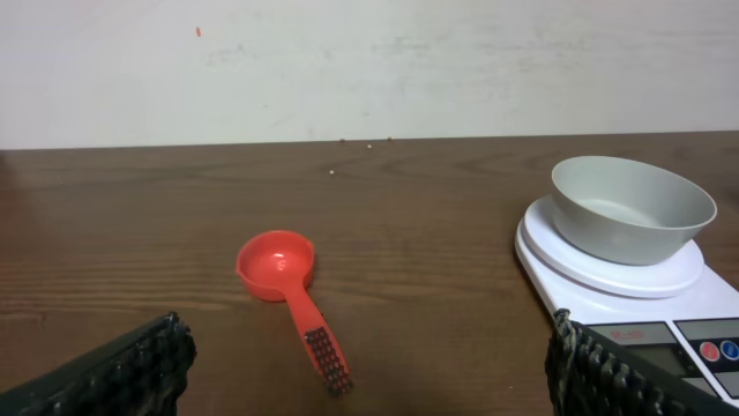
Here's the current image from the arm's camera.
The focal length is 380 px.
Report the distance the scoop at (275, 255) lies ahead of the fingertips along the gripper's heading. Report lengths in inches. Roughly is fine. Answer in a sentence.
The scoop at (275, 255) lies ahead of the gripper tips, along the gripper axis, by 9 in.

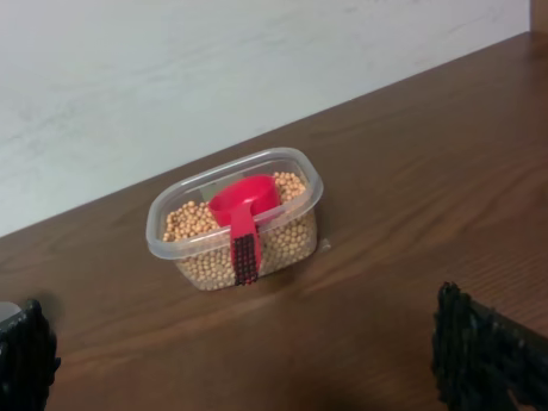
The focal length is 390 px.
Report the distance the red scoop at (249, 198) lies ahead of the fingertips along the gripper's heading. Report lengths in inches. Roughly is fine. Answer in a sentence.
The red scoop at (249, 198) lies ahead of the gripper tips, along the gripper axis, by 9 in.

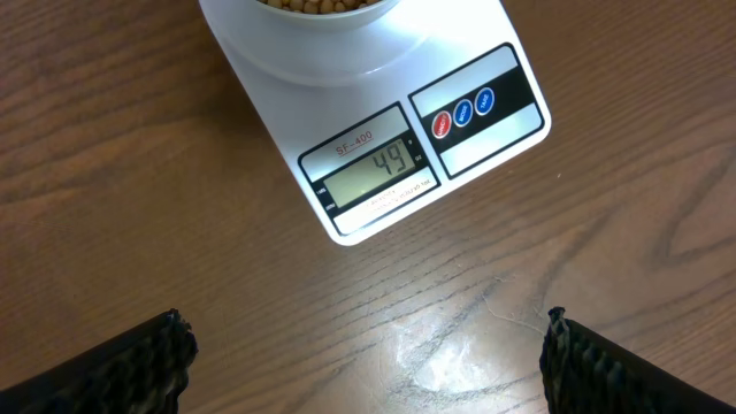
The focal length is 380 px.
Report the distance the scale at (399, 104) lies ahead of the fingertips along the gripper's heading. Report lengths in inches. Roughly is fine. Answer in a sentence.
The scale at (399, 104) lies ahead of the gripper tips, along the gripper axis, by 6 in.

